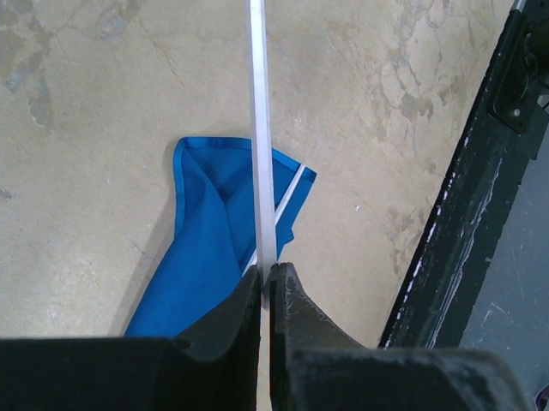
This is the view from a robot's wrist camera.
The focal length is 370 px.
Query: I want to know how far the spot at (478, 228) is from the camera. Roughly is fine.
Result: Approximately 0.44 m.
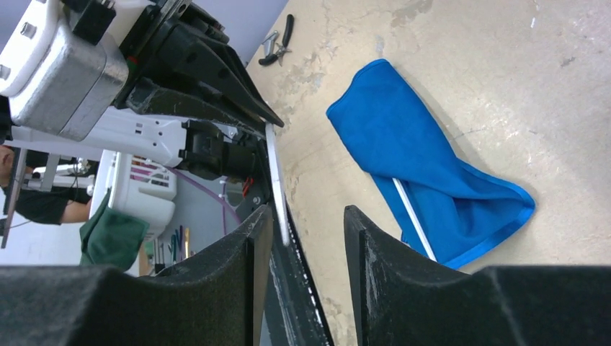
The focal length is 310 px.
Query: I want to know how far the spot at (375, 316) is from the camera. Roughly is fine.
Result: Approximately 0.07 m.
